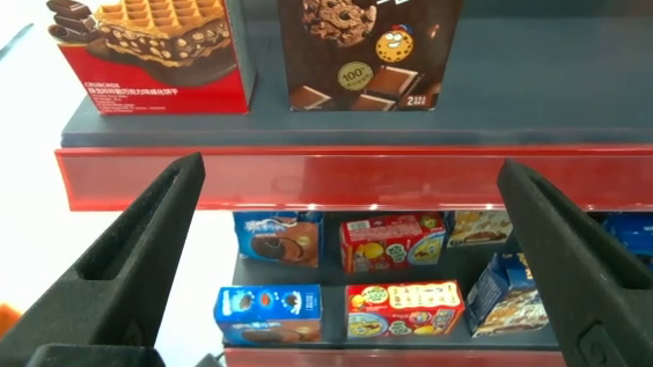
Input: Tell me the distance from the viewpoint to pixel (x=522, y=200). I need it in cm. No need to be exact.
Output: 11 cm
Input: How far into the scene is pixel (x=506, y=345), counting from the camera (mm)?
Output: 498 mm
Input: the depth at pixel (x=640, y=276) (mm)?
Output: 81 mm
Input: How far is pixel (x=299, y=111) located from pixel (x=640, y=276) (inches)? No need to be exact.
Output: 8 in
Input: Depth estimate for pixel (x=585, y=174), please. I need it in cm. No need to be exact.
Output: 23 cm
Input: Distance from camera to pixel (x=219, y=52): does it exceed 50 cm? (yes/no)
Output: No
